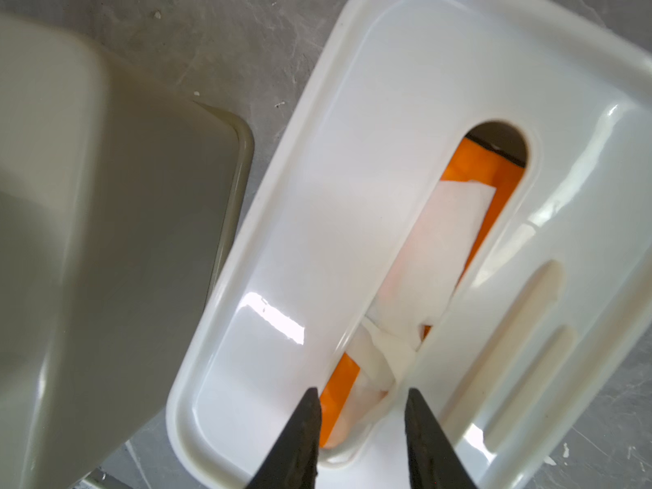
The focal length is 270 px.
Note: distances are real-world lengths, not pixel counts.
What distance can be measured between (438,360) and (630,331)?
6.0cm

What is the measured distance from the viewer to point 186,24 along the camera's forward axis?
188 mm

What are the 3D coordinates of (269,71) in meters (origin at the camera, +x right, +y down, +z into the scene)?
(-0.035, -0.105, 0.184)

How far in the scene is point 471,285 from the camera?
90 millimetres

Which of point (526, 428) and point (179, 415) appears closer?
point (526, 428)

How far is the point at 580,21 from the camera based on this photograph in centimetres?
7.1

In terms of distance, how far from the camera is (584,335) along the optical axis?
82 millimetres

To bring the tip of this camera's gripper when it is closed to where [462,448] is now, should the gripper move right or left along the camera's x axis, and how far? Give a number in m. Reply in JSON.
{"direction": "right", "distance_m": 0.036}

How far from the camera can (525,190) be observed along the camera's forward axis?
0.083 metres

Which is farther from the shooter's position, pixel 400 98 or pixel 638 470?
pixel 638 470

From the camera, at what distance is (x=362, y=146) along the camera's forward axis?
0.303 ft

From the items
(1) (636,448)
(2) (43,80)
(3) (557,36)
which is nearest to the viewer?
(3) (557,36)

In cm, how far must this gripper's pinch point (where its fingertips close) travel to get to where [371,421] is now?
1.4

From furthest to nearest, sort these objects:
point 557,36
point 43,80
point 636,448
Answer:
point 636,448 → point 43,80 → point 557,36

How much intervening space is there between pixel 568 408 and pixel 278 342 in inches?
3.95

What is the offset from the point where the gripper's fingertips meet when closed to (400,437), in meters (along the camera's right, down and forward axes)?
(0.016, 0.016, 0.005)

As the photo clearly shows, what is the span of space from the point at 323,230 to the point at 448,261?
0.045 meters

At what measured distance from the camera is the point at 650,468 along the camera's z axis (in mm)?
175

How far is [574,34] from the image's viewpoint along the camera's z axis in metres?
0.072

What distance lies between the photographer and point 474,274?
0.089 meters

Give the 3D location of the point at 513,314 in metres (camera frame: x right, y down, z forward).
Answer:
(0.064, 0.022, 0.087)

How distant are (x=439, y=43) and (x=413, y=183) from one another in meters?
0.041

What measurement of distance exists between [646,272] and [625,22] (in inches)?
7.42

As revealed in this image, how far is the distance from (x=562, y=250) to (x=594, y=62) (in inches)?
2.08

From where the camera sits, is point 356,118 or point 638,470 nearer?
point 356,118

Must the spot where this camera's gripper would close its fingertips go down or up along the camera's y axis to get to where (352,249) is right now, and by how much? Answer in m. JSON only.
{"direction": "up", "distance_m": 0.049}

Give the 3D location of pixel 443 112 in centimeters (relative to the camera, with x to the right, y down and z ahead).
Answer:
(3.9, -4.0, 8.6)
